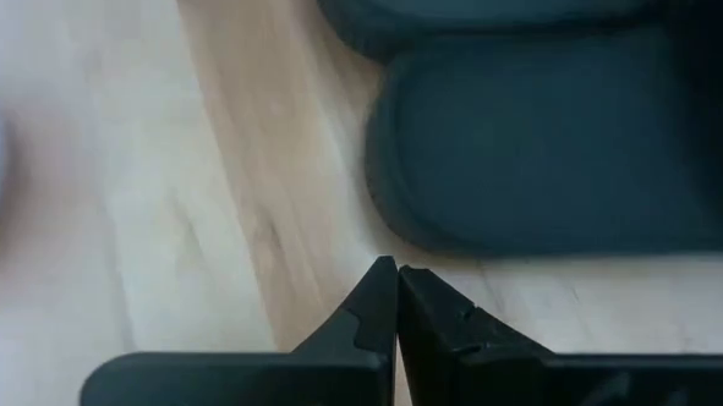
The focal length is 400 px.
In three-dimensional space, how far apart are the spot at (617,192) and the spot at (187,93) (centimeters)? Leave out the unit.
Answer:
16.5
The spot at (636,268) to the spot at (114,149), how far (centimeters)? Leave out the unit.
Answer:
20.4
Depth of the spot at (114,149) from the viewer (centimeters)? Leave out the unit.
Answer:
14.7
